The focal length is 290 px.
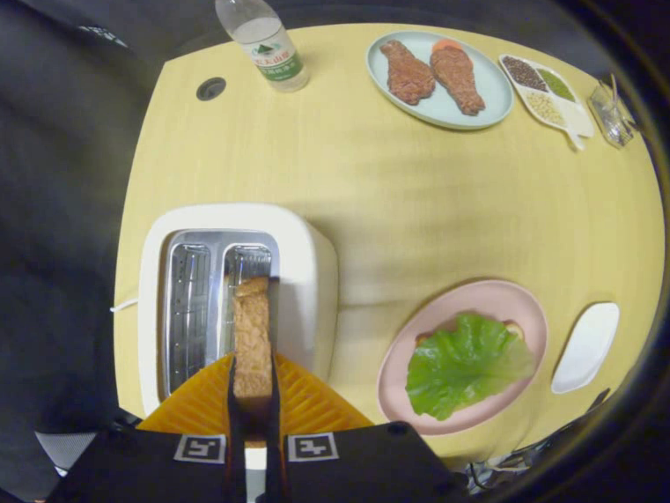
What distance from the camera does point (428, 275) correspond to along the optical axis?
30.9 cm

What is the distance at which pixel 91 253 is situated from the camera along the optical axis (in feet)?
1.55

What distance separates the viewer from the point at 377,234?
12.68 inches

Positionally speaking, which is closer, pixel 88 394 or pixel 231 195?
pixel 231 195

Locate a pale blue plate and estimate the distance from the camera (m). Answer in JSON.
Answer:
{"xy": [482, 114], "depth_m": 0.298}

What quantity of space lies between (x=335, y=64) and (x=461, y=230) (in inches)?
12.57

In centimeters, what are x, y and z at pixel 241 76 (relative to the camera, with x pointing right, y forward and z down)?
(-12.9, 37.1, -32.9)

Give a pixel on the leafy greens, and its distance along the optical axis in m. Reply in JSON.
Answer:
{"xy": [461, 363], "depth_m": 0.267}

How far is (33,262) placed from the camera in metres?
0.34

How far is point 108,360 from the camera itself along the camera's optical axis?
0.54 meters

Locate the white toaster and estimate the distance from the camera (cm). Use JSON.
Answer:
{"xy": [304, 271], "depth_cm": 15.3}

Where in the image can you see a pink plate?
[519,306]

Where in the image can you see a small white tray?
[586,346]

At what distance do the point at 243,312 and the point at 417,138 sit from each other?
12.39 inches

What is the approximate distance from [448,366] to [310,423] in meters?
0.24

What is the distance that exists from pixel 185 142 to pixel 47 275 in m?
0.44

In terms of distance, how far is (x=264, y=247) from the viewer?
0.517 feet

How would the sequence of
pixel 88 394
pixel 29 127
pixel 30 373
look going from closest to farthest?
1. pixel 29 127
2. pixel 30 373
3. pixel 88 394

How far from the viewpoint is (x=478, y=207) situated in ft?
1.01

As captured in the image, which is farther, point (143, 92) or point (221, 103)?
point (143, 92)

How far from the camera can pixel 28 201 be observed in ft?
0.99

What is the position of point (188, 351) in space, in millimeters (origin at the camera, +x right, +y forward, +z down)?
(-97, 171, 82)

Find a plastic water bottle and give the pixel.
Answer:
[263,38]
